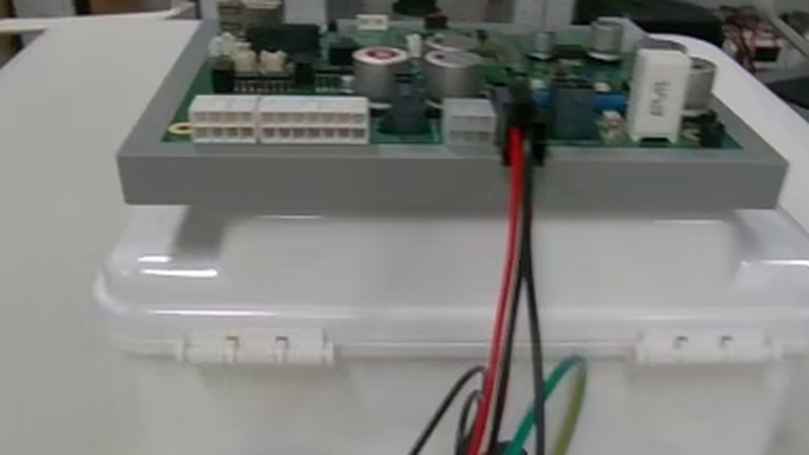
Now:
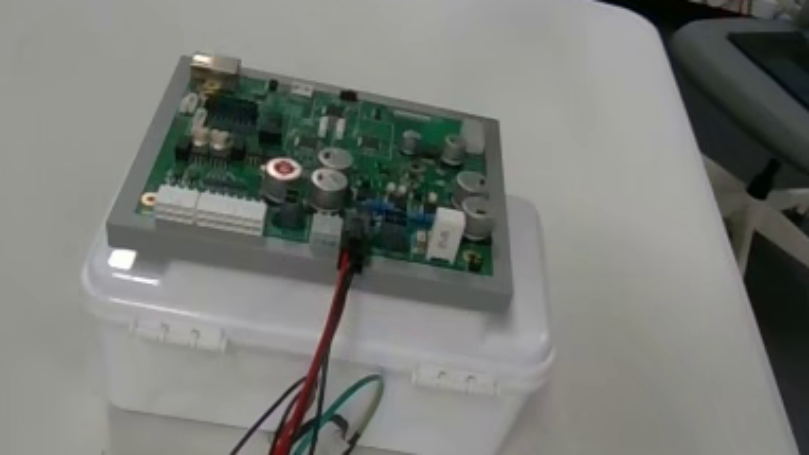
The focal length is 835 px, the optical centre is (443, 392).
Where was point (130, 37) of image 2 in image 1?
hidden
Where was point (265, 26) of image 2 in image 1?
hidden
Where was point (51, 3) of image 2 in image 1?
[54, 112]
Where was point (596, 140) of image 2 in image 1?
hidden
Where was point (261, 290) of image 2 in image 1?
[377, 247]
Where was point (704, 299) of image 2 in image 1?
out of view
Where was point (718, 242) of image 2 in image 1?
out of view
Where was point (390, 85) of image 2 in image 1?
hidden
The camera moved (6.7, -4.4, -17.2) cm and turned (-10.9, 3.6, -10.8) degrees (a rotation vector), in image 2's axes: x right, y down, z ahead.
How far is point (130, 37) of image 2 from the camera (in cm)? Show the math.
Match in image 1: hidden, so can't triangulate
Depth ≈ 75.3 cm
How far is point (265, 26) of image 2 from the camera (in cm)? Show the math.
Match in image 1: hidden, so can't triangulate
Depth ≈ 82.3 cm
